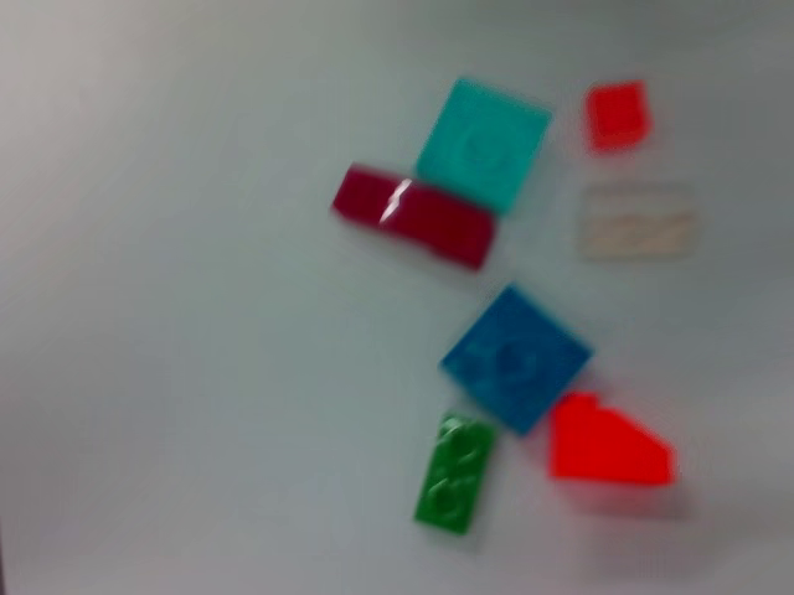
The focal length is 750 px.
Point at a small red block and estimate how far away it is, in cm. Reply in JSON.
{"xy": [390, 203], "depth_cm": 22.6}
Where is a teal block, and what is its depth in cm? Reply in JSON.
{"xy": [486, 136], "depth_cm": 22.8}
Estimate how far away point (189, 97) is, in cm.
24.7
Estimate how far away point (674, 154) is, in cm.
23.3
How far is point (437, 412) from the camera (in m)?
0.223
